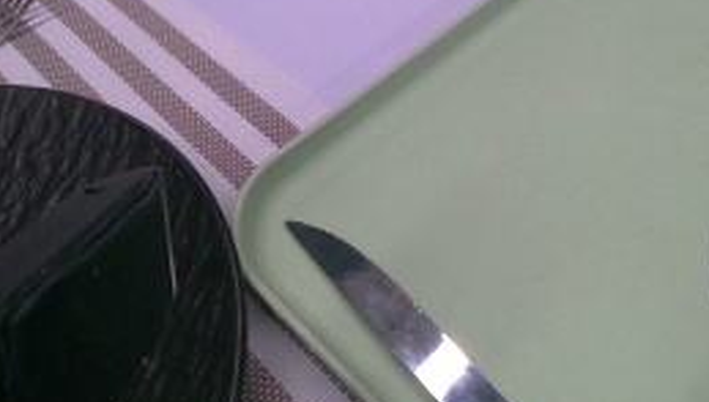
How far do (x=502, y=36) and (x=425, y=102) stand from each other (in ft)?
0.17

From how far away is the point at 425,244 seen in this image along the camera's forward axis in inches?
7.90

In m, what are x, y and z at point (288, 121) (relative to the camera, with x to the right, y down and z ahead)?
(-0.026, -0.031, 0.234)

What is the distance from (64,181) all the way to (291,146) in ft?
0.25

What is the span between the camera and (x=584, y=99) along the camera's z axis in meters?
0.23

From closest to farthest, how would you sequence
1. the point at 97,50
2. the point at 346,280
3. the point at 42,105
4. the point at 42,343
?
the point at 42,343 → the point at 346,280 → the point at 42,105 → the point at 97,50

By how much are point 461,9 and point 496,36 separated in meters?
0.03

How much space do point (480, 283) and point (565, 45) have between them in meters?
0.12

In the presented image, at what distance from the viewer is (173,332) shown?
0.567 feet

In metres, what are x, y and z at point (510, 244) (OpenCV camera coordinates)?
(0.053, 0.015, 0.200)

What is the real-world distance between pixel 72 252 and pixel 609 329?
0.532 feet

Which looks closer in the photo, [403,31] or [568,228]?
[568,228]

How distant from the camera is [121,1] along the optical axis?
276mm

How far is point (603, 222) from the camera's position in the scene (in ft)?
0.67

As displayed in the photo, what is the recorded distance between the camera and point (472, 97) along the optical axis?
235 mm

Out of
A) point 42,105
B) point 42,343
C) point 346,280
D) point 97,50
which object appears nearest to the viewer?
point 42,343

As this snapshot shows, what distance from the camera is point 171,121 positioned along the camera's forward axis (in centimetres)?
23.5

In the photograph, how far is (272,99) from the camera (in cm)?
24.1

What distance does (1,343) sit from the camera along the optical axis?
5.8 cm

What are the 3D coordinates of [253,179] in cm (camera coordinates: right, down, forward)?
(-3.4, -0.8, 20.1)

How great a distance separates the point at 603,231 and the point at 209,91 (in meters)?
0.16

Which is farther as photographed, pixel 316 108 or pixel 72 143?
pixel 316 108

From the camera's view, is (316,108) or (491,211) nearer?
(491,211)
